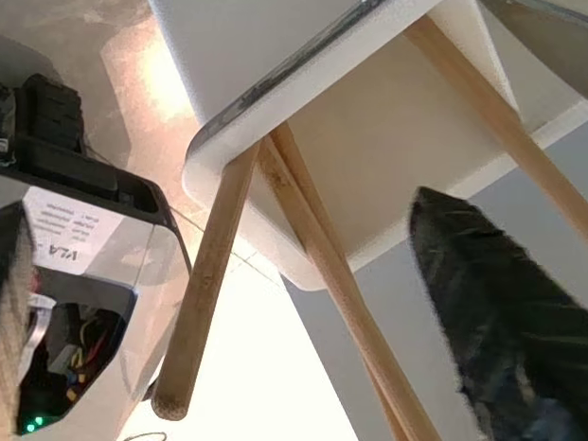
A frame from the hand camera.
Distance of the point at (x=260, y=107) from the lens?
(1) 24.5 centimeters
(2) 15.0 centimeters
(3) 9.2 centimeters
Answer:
(2)
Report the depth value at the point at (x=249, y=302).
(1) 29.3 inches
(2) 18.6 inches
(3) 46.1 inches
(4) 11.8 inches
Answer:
(3)
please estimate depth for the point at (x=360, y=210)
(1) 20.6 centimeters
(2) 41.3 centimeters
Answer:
(1)
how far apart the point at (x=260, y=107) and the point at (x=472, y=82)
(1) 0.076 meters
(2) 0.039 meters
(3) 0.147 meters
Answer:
(1)
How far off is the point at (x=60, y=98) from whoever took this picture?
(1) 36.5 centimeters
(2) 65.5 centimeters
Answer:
(2)
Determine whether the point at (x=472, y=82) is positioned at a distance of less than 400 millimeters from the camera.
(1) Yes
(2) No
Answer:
(1)
